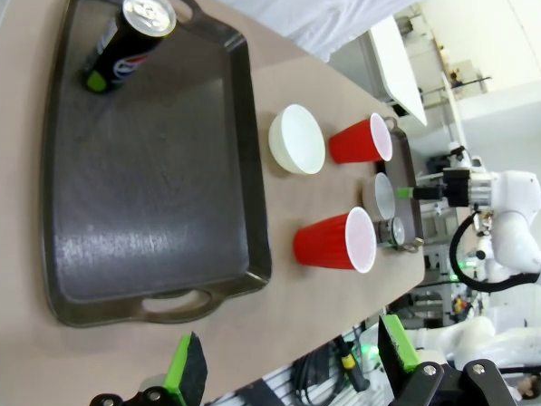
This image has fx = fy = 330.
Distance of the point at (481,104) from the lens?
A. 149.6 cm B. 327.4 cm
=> B. 327.4 cm
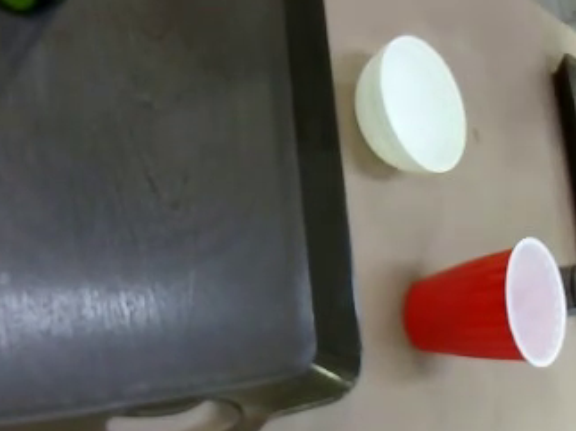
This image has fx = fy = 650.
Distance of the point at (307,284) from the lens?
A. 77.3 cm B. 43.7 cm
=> B. 43.7 cm
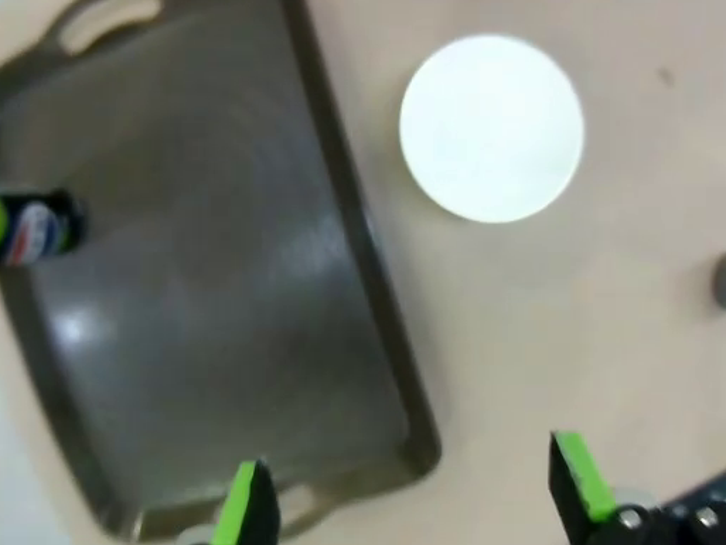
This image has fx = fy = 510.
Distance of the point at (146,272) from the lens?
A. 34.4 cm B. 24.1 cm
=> A. 34.4 cm
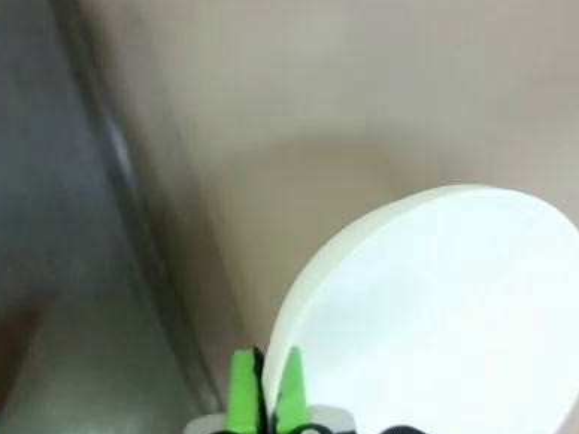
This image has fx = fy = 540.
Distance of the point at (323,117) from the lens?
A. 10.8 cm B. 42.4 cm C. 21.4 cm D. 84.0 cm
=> C. 21.4 cm
